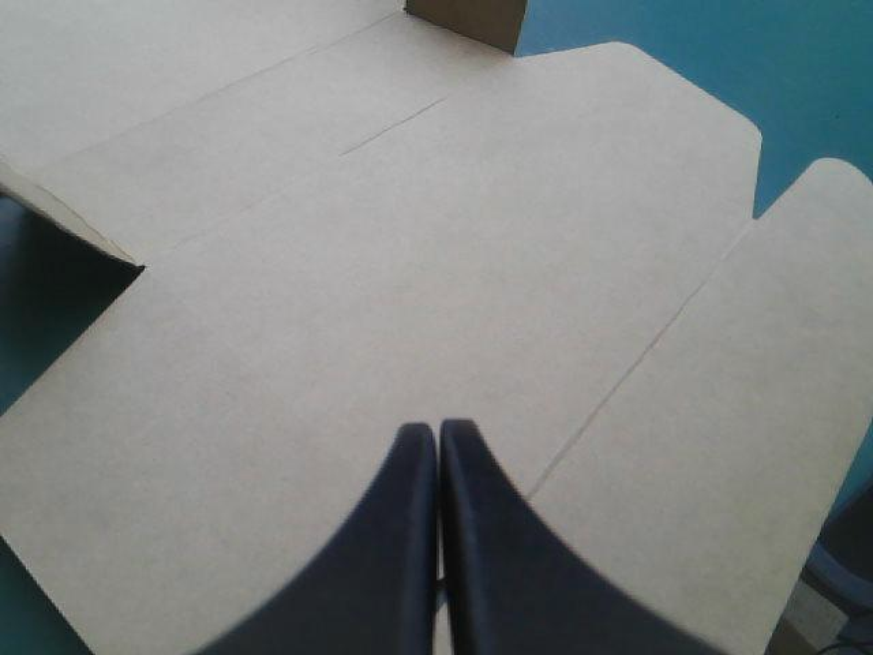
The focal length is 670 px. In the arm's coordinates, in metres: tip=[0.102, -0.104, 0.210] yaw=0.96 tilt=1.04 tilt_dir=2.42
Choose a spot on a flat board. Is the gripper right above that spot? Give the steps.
Flat board: at (411, 246)
Going straight down, the gripper lands at: (368, 647)
Gap right in the image: about 0.016 m
Gap up in the image: about 0.182 m
Image right, in the arm's axes = (cos(yaw), sin(yaw)) = (cos(0.96), sin(0.96)) = (0.574, 0.819)
Image up, in the arm's axes = (-sin(yaw), cos(yaw)) = (-0.819, 0.574)
Move = gap right * image right + gap up * image up = 0.016 * (0.574, 0.819) + 0.182 * (-0.819, 0.574) = (-0.140, 0.118) m
Goal = tip + move = (0.102, -0.104) + (-0.140, 0.118) = (-0.038, 0.014) m
Length of the move = sqrt((-0.140)^2 + 0.118^2) = 0.183 m
Lined up (within 0.02 m)? 0.183 >= 0.02, so no
